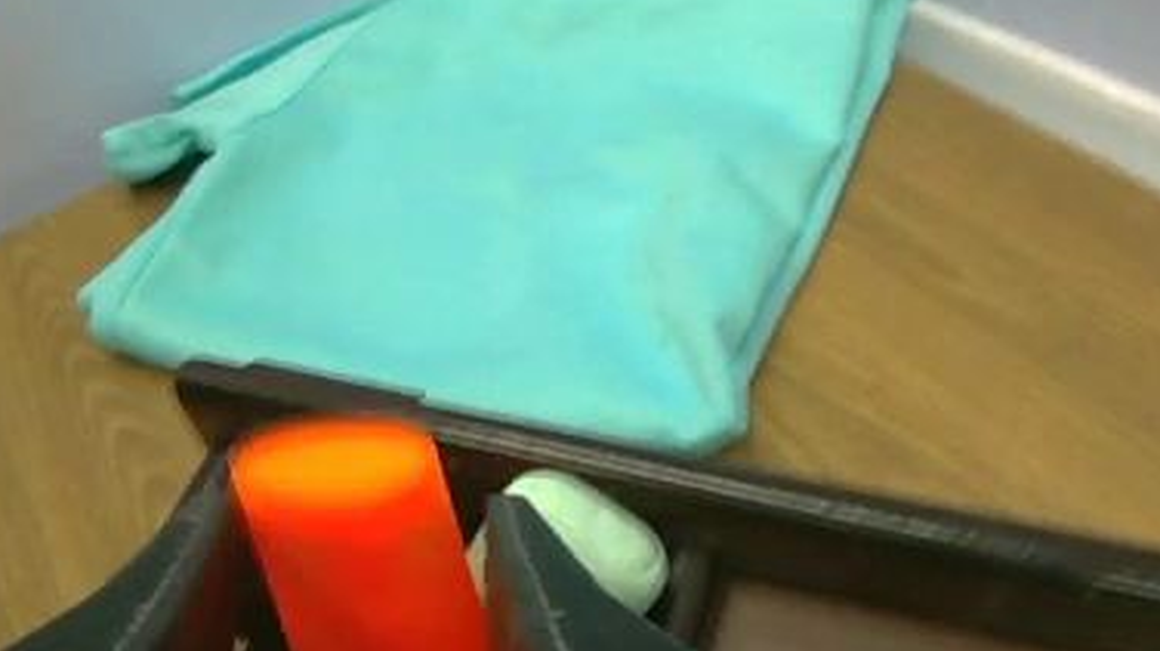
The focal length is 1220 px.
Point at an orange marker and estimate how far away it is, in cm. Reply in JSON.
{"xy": [343, 498], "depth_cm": 12.9}
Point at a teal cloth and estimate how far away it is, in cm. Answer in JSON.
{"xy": [529, 189], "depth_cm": 43.0}
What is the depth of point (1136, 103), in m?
0.412
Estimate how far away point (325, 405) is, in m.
0.178
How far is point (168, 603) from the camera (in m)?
0.109
